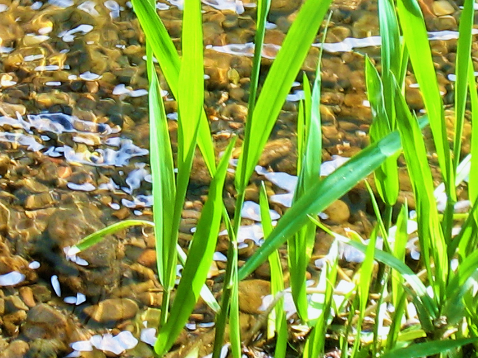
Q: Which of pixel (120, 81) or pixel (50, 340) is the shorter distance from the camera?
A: pixel (50, 340)
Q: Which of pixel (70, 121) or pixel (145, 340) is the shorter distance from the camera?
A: pixel (145, 340)
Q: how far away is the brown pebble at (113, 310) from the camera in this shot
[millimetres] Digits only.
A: 981
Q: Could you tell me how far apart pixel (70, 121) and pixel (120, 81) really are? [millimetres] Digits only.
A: 87
